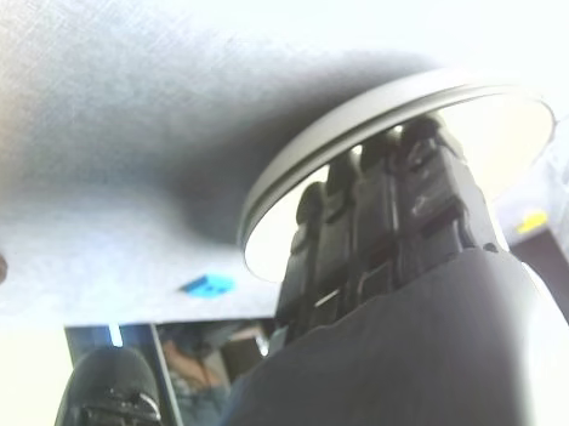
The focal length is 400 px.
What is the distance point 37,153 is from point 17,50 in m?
0.05

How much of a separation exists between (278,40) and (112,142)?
7.5 cm

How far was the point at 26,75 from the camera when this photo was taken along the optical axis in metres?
0.13

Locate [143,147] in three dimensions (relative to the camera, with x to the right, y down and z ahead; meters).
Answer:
(-0.058, -0.027, 0.176)

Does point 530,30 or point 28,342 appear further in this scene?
point 28,342

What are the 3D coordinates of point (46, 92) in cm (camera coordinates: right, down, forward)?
(-7.5, -3.7, 13.7)

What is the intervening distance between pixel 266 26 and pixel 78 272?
0.19 meters

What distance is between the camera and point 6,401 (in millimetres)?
493

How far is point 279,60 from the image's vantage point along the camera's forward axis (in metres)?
0.16

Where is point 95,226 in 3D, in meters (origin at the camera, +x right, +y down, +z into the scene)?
(-0.096, 0.007, 0.213)

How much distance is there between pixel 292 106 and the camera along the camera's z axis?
0.609 ft

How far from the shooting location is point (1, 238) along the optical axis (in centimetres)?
19.5

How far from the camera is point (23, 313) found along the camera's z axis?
27.4 cm

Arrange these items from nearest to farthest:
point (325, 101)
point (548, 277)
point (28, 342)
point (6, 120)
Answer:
1. point (6, 120)
2. point (325, 101)
3. point (28, 342)
4. point (548, 277)

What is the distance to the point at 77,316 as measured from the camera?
311 millimetres

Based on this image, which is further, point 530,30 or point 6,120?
point 530,30

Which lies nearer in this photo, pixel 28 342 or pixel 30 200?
pixel 30 200

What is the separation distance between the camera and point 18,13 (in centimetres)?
11.4

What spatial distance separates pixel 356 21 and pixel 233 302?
1.143 feet

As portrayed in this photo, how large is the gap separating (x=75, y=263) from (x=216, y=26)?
0.556 feet

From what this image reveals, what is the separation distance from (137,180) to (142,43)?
0.07 m

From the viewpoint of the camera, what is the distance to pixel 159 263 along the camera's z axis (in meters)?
0.28

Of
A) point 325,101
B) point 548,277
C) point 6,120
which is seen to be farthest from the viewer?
point 548,277
